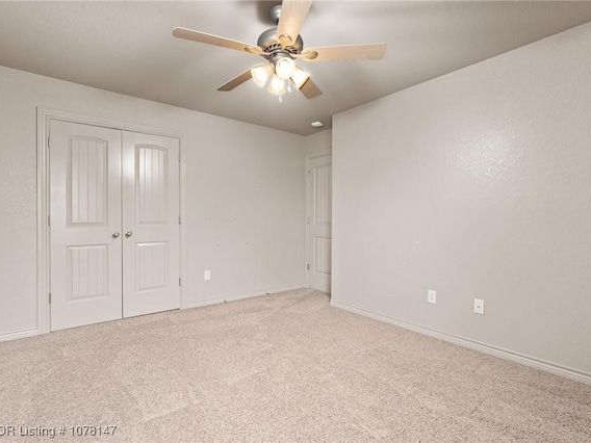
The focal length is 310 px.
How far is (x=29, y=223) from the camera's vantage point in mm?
2728

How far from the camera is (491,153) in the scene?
8.29ft

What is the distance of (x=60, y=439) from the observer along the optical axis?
4.86 ft

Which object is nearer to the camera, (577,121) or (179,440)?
(179,440)

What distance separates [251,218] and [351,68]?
2.32 m

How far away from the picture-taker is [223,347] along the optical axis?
256 centimetres

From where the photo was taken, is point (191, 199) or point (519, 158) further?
point (191, 199)

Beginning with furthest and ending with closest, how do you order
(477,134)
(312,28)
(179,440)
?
1. (477,134)
2. (312,28)
3. (179,440)

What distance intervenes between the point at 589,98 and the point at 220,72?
270 cm

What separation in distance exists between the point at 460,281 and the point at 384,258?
77 cm

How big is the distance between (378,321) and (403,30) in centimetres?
261

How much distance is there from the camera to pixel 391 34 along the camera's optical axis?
218cm

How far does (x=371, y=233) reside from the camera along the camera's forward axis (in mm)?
3429

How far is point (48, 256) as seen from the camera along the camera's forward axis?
111 inches

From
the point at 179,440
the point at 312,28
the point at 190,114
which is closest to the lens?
the point at 179,440

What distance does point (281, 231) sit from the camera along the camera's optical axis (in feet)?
15.1

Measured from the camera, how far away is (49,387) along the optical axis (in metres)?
1.92

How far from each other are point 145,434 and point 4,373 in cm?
134

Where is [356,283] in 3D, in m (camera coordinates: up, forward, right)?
(-0.71, 3.59, 0.69)

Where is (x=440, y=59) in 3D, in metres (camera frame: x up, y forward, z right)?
(1.29, 2.53, 1.16)

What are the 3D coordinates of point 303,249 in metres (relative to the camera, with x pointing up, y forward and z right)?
(-0.43, 4.84, 0.12)

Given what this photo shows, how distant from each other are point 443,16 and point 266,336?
2750mm
